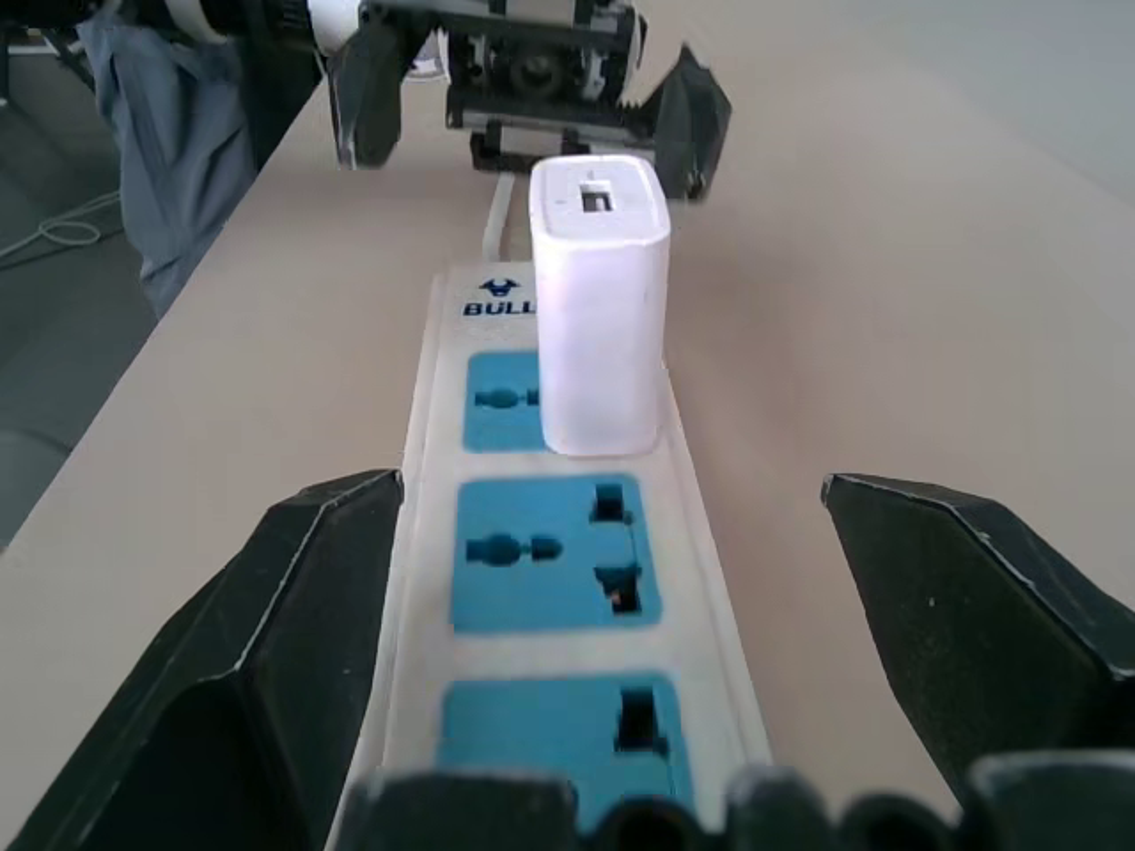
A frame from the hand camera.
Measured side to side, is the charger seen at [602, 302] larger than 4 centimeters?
No
